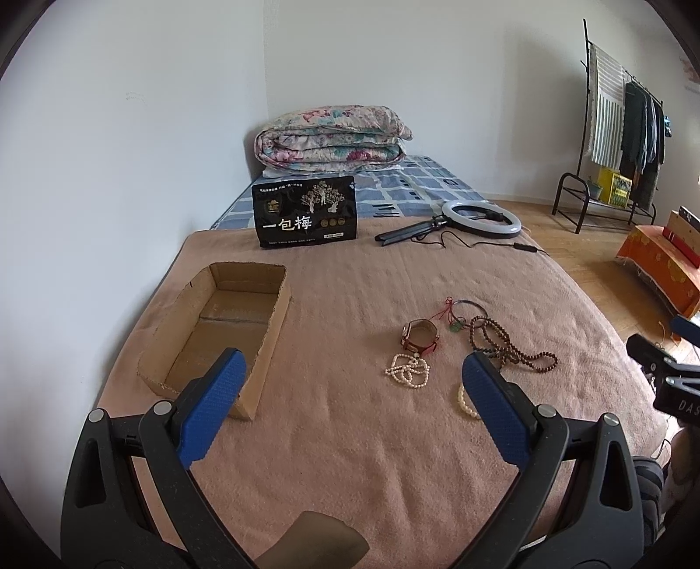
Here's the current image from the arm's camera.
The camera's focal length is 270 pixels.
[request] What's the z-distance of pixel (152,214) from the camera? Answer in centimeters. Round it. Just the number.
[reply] 49
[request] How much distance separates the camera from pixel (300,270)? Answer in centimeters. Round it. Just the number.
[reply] 54
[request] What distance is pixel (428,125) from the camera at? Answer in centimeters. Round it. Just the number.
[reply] 152
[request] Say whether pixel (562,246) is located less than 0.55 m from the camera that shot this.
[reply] No.
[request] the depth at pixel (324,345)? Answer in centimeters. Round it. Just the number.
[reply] 38
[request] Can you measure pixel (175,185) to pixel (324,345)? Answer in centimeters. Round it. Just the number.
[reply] 59
